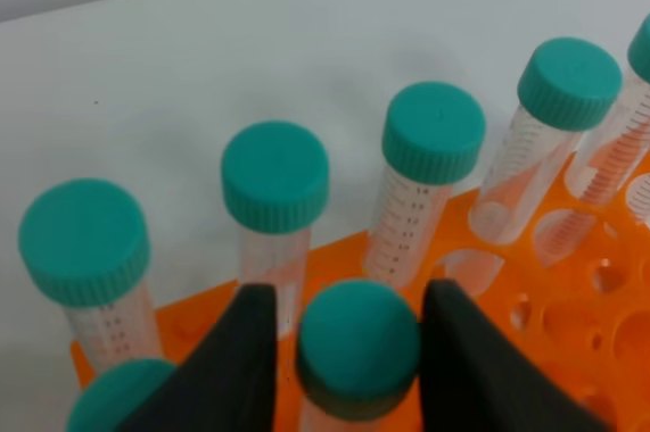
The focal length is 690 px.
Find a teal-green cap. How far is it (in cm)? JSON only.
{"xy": [83, 238], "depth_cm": 11.9}
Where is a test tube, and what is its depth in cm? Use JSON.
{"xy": [433, 136], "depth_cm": 13.9}
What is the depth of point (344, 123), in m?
0.305
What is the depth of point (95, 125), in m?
0.291
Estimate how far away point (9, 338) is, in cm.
23.0
